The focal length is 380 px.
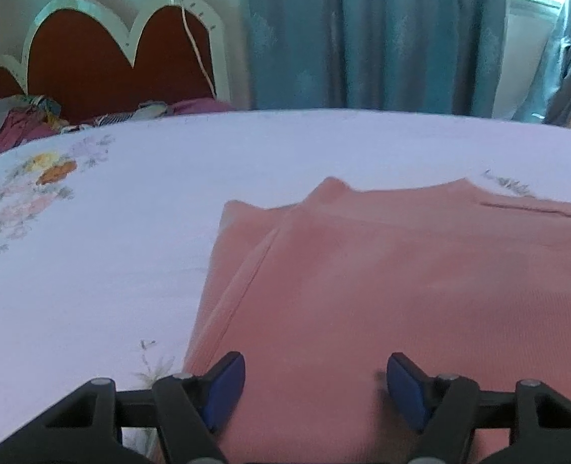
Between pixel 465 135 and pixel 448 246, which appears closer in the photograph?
pixel 448 246

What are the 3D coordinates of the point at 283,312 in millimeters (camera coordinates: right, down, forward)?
(-1, 39, 181)

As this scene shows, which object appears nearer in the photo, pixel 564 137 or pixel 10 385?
pixel 10 385

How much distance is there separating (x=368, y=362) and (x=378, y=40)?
3.905 ft

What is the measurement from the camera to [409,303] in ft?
0.580

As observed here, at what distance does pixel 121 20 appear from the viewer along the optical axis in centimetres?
121.6

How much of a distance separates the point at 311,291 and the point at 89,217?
231 millimetres

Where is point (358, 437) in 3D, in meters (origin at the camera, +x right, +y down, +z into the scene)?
(0.027, 0.078, 0.127)

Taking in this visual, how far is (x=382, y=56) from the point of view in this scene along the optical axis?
3.670ft

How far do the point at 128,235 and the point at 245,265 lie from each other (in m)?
0.126

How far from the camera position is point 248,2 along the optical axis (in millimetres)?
1078

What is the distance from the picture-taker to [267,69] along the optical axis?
1201 millimetres

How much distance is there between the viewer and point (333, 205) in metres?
0.261

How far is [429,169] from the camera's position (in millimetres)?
316

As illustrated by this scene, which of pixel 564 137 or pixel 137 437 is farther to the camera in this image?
pixel 564 137

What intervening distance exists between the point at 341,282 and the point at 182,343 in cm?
9.1

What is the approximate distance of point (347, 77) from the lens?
117.4 centimetres

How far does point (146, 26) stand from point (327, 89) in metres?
0.728

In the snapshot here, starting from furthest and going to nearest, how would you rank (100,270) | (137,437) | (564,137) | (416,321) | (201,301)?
(564,137)
(100,270)
(201,301)
(416,321)
(137,437)

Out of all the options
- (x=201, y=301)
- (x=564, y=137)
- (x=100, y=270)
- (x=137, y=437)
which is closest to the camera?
(x=137, y=437)

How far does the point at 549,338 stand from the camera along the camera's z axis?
147 millimetres

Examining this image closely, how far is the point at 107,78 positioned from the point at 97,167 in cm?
120.3

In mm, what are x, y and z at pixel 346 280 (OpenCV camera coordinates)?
(32, 25, 195)
